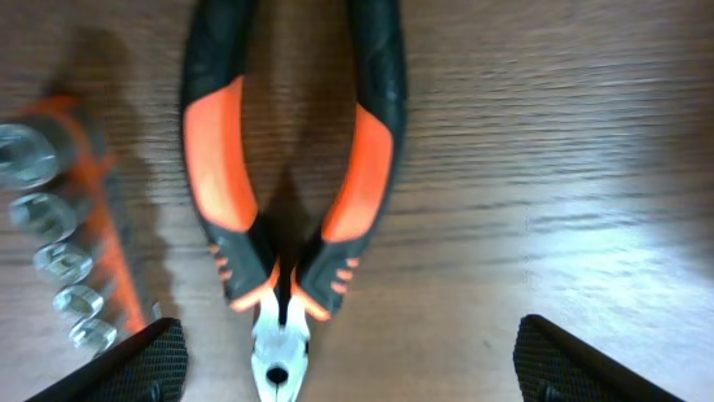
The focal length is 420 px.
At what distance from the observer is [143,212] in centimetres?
12.5

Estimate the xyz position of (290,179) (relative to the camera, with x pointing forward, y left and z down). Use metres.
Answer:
(0.121, 0.019, -0.006)

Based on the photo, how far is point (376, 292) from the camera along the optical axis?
141mm

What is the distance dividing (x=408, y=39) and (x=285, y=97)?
3.5cm

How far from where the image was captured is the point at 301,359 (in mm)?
139

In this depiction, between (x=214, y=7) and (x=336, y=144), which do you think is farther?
(x=336, y=144)

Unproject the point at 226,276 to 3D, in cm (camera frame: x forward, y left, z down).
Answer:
(11.7, 3.6, 2.1)

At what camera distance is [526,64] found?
107 mm

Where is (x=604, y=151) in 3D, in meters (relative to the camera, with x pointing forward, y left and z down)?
(0.119, -0.070, -0.014)

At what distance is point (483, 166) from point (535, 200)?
2.0 cm

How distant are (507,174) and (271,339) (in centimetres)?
8.7

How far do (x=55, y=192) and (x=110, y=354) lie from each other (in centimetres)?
5.0

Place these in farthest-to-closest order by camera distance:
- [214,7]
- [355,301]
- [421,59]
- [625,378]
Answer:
1. [355,301]
2. [421,59]
3. [214,7]
4. [625,378]

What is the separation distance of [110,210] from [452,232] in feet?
0.331

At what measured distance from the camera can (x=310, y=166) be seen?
119mm

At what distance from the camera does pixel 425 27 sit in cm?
10.3

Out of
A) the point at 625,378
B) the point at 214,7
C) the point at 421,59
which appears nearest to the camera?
the point at 625,378

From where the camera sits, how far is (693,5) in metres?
0.102

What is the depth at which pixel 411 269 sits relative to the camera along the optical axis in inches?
5.41

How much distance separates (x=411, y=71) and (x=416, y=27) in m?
0.011

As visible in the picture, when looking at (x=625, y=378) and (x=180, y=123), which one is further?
(x=180, y=123)

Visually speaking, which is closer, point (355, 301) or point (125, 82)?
point (125, 82)

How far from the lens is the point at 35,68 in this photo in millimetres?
104
